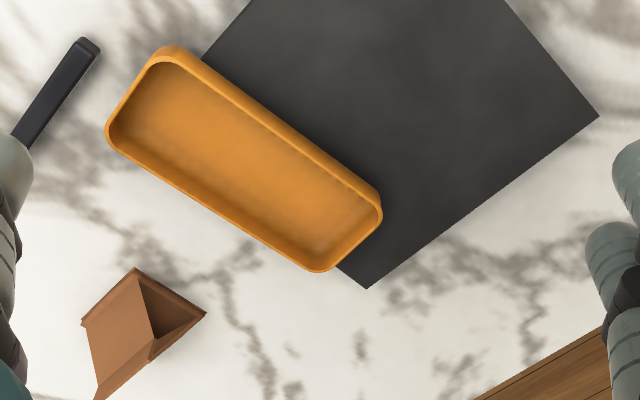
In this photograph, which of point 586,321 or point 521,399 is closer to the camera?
point 586,321

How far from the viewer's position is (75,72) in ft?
0.77

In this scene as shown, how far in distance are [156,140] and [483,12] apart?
5.76 inches

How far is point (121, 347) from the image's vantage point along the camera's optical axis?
11.77 inches

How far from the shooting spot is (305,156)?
0.23m

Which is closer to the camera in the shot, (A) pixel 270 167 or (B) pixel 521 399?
(A) pixel 270 167

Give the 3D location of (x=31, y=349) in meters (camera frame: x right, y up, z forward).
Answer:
(-0.175, -0.091, 0.339)

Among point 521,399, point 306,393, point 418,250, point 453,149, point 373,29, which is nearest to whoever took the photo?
point 373,29

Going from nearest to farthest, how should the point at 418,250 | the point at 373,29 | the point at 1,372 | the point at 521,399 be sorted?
the point at 1,372
the point at 373,29
the point at 418,250
the point at 521,399

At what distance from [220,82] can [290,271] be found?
12.3cm

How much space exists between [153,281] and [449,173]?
0.17m

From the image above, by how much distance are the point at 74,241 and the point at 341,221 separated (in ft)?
0.47

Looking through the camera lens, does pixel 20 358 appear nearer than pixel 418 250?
Yes

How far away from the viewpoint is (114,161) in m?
0.27

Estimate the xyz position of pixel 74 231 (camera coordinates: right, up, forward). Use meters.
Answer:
(-0.128, -0.016, 0.291)

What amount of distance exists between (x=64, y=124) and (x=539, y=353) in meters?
0.30

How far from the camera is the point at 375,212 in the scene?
258 millimetres

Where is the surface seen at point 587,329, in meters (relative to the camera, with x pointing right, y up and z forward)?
(0.159, -0.077, 0.333)

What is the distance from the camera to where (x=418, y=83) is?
0.23 m

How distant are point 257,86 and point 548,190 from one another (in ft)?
0.50

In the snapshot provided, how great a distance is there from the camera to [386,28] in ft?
0.73

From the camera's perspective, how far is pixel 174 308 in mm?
313

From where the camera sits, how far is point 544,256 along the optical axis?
0.992 feet
